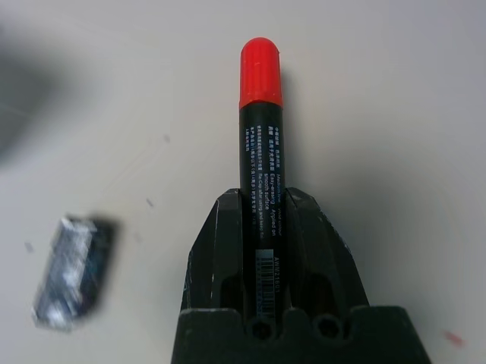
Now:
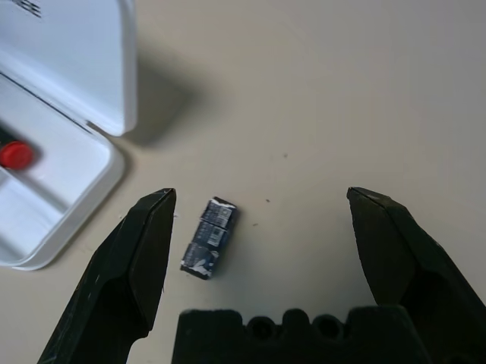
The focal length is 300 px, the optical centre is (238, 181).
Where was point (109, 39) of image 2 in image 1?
out of view
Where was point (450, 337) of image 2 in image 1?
on the gripper
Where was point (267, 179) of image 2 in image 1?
[145, 173]
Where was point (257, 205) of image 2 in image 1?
[135, 211]
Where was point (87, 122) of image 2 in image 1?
out of view
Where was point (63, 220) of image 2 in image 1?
out of view
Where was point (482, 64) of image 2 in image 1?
out of view
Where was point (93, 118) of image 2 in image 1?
out of view
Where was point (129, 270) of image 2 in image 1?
on the gripper
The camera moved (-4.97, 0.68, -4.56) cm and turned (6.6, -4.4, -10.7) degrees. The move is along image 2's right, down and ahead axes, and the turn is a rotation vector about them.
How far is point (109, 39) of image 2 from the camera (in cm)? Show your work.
Same point in image 1: out of view, so can't triangulate
Depth ≈ 14.2 cm
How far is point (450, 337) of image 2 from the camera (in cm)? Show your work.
Same point in image 1: it moves with the camera, so can't triangulate
Depth ≈ 6.8 cm
